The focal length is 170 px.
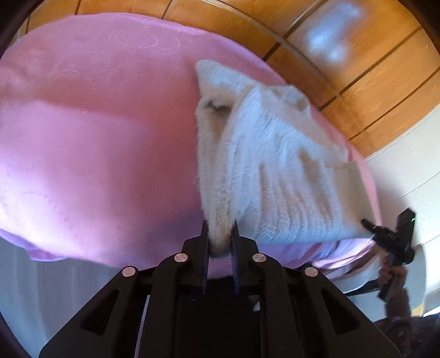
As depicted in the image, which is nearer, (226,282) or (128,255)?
(128,255)

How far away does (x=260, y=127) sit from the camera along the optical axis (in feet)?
0.659

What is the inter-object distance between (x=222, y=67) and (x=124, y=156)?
0.236 metres

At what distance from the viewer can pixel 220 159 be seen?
0.443ft

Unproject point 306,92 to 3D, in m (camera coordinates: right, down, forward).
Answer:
(0.370, -0.385, 0.571)

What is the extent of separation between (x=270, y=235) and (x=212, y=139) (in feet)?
0.364

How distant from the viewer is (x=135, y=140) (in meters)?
0.145

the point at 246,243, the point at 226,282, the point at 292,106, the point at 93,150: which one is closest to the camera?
the point at 246,243

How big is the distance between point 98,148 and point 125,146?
1.08 inches

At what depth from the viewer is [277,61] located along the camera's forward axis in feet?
1.531

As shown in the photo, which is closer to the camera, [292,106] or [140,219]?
[140,219]

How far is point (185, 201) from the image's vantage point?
147 mm

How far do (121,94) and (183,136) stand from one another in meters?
0.096

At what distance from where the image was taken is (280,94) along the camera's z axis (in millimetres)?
336

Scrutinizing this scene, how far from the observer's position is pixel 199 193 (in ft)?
0.471

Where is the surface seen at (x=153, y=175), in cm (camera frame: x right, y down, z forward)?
(-5.9, -0.7, 14.2)

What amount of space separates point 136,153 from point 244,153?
102 mm

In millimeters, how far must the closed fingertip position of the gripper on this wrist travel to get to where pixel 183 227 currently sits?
31

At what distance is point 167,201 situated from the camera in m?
0.139

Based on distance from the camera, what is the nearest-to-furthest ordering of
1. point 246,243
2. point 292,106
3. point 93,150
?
point 246,243, point 93,150, point 292,106

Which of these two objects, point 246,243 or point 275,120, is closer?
point 246,243

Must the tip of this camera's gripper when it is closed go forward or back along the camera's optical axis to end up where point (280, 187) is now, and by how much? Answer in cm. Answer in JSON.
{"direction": "forward", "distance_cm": 5.5}

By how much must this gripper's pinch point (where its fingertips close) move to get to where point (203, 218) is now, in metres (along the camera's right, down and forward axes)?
(-0.015, -0.004, 0.018)

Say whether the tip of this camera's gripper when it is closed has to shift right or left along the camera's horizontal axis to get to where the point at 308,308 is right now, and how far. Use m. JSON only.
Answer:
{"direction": "right", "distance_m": 0.036}

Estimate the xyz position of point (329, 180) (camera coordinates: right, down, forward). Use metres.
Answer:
(0.180, -0.004, 0.234)

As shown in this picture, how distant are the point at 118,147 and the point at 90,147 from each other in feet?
0.091

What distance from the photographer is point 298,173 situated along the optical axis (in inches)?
8.44
